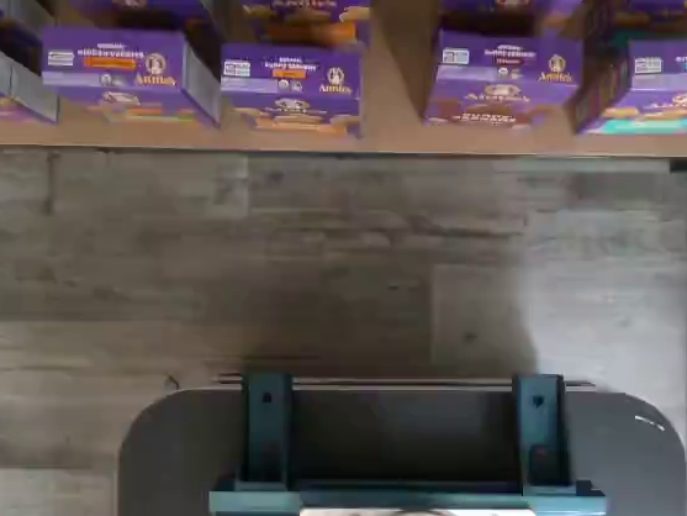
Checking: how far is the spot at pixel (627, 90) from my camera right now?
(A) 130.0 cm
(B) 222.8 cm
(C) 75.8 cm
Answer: C
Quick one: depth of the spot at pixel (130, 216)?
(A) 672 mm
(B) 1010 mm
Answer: B
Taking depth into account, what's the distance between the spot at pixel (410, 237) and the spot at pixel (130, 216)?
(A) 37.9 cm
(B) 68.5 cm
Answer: A
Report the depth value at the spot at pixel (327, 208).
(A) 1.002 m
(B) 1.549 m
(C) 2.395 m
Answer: A
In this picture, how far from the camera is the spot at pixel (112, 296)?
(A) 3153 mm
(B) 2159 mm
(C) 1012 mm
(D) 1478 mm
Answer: C
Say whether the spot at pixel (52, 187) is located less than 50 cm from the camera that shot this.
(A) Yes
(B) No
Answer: B
